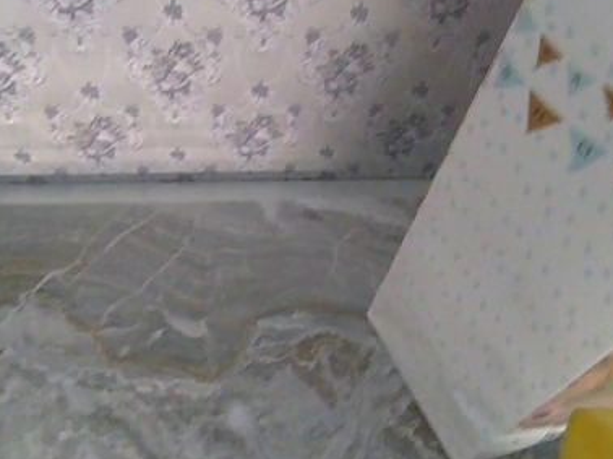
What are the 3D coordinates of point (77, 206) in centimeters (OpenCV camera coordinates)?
(-16.9, -1.7, 45.8)

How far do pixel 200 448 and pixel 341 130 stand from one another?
248 millimetres

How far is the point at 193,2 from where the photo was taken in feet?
1.234

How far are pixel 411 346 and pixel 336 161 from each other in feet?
0.585

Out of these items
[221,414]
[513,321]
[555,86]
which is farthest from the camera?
[221,414]

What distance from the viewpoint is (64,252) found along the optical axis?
0.435 m

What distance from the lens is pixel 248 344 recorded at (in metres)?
0.415

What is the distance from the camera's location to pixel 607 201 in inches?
9.27

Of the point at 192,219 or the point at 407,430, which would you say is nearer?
the point at 407,430

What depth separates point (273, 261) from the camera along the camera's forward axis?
0.455 metres

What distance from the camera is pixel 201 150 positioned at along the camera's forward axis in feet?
1.579

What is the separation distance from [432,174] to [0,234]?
34.2cm

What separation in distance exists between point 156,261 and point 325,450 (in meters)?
0.169

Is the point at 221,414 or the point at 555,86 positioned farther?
the point at 221,414

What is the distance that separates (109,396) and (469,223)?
23.5 cm

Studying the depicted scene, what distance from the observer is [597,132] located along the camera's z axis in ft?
0.765

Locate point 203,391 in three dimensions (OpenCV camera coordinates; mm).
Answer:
(-64, 100, 392)

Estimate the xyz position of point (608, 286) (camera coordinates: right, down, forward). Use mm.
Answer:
(111, 21, 243)

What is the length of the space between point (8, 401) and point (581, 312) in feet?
1.033

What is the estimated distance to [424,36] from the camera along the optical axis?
422mm

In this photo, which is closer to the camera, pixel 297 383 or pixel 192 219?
pixel 297 383

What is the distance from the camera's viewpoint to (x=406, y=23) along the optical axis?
1.350ft

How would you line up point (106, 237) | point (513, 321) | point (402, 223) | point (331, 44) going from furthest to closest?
point (402, 223), point (106, 237), point (331, 44), point (513, 321)
